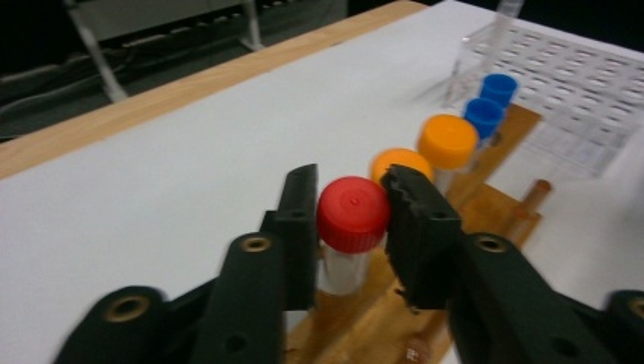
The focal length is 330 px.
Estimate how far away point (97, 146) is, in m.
0.314
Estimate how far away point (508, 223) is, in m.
0.168
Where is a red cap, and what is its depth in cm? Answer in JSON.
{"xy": [354, 203], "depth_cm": 8.8}
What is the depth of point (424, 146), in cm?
12.5
